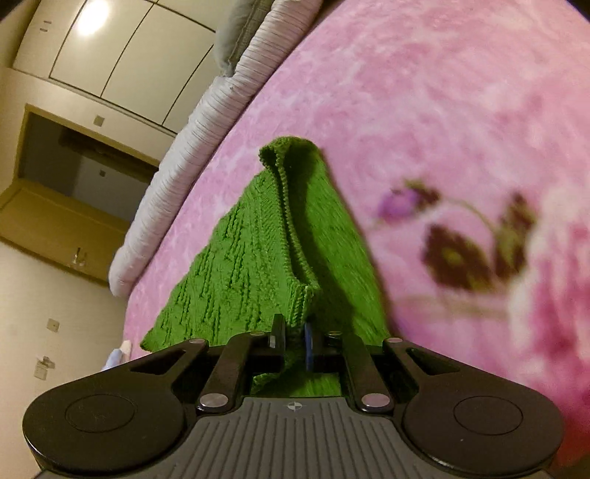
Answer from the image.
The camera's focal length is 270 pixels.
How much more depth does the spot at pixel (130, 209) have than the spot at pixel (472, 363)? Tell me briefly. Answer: 2132 millimeters behind.
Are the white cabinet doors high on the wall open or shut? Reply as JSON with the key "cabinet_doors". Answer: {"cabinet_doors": "shut"}
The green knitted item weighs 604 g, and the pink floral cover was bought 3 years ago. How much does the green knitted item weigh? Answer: The green knitted item weighs 604 g.
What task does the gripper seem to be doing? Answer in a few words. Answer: Folding a green knitted garment
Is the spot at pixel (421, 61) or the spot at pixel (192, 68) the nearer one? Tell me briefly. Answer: Closer: the spot at pixel (421, 61)
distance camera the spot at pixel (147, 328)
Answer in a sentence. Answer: Its depth is about 663 millimeters.
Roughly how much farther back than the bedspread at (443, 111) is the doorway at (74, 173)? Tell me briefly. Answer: by 1915 millimeters
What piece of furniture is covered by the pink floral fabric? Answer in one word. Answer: Bed
